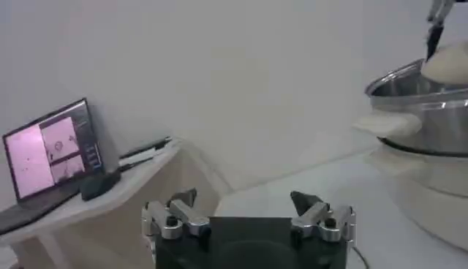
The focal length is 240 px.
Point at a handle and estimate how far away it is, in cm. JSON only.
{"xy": [385, 124], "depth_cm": 29.3}
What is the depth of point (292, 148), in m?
0.720
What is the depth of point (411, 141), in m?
0.293
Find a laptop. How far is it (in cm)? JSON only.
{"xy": [51, 147], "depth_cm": 80.9}
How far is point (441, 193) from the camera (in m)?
0.306
